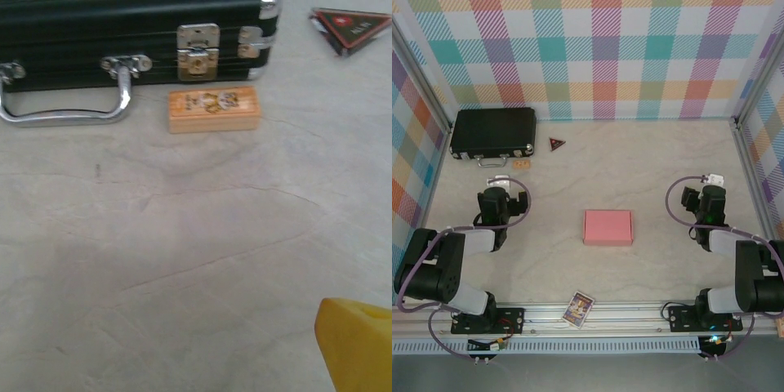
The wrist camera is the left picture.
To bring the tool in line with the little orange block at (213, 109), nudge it right.
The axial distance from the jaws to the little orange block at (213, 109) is 0.149 m.
